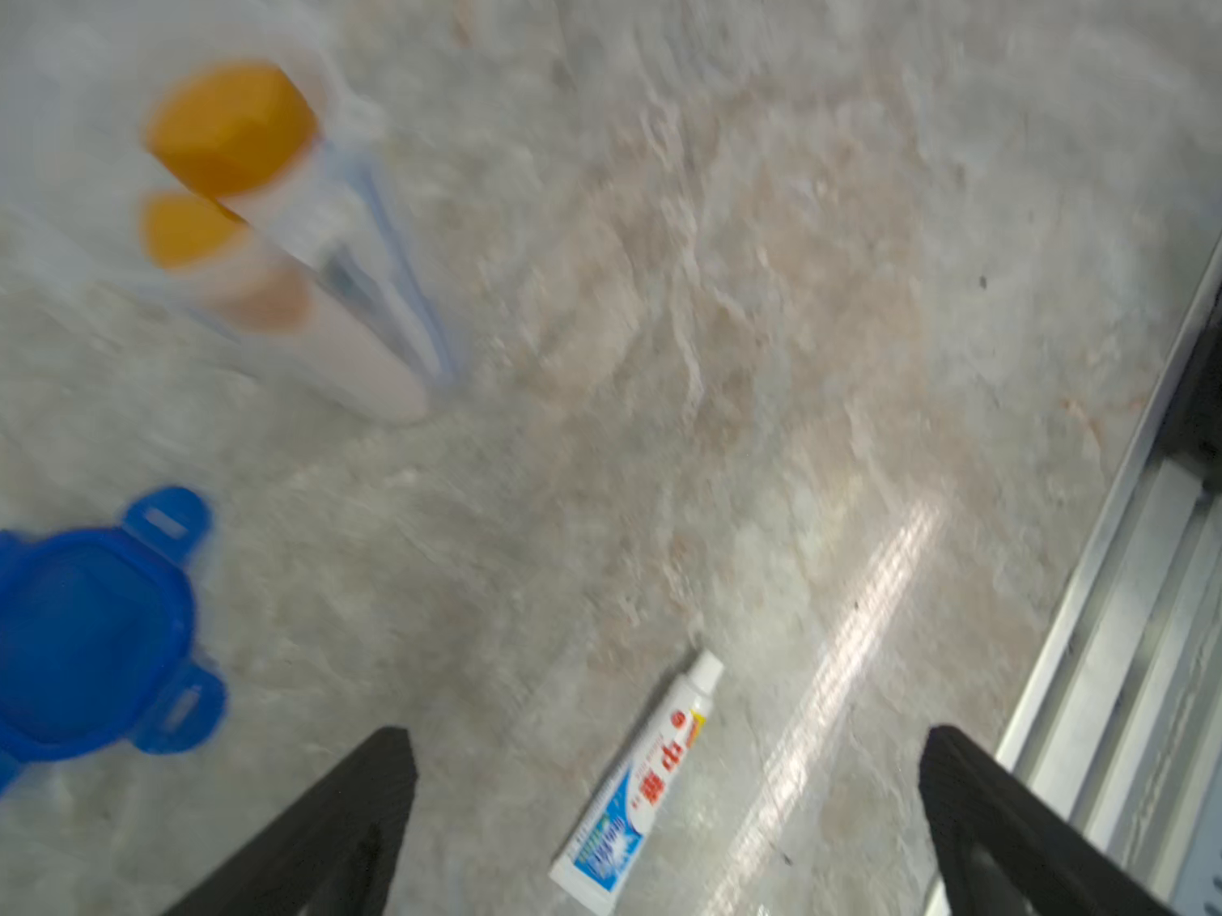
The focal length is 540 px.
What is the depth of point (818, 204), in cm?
29.6
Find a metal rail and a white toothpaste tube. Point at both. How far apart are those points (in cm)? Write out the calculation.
Metal rail: pixel (1166, 617), depth ≈ 25.9 cm
White toothpaste tube: pixel (644, 778), depth ≈ 21.8 cm
Difference in the image plane ≈ 25.2 cm
Depth difference = 25.9 - 21.8 = 4.1 cm
Straight-line distance = √(difference in the image plane² + depth difference²) = √(25.2² + 4.1²) = 25.5 cm
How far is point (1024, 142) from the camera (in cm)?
31.4
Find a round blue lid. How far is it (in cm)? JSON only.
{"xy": [74, 643], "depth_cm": 22.3}
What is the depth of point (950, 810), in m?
0.086
